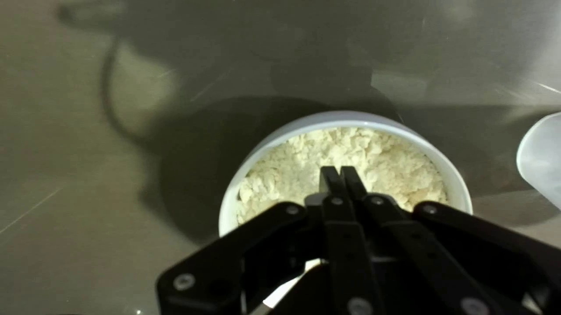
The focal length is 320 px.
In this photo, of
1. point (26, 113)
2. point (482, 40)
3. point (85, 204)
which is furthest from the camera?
point (85, 204)

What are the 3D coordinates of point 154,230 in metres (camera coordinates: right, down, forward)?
(-0.120, 0.068, 0.303)

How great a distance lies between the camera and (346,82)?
0.24 m

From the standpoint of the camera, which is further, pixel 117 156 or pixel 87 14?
pixel 117 156

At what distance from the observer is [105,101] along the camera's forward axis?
0.25 m

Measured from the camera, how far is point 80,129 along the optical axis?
0.862 feet

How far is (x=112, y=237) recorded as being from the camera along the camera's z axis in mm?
308

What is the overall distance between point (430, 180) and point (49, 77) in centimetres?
28.4

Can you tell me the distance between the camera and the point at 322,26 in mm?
221

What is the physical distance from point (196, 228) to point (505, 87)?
0.903ft

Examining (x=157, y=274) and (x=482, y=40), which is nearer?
(x=482, y=40)

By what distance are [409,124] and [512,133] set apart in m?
0.08

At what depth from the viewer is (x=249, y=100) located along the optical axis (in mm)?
245

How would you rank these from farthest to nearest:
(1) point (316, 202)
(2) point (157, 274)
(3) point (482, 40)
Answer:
1. (2) point (157, 274)
2. (3) point (482, 40)
3. (1) point (316, 202)

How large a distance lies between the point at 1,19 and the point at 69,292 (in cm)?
26.8

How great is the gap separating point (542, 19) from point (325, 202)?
20.8 centimetres

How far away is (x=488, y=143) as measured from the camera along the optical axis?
0.25 metres

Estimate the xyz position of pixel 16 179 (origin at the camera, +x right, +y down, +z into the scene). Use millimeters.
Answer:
(-236, 19, 286)

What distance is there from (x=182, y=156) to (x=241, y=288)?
7.76 inches

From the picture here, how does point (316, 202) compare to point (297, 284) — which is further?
point (316, 202)

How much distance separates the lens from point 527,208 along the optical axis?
0.27m

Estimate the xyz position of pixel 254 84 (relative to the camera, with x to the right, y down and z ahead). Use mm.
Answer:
(-21, -55, 240)

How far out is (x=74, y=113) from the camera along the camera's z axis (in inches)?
10.12
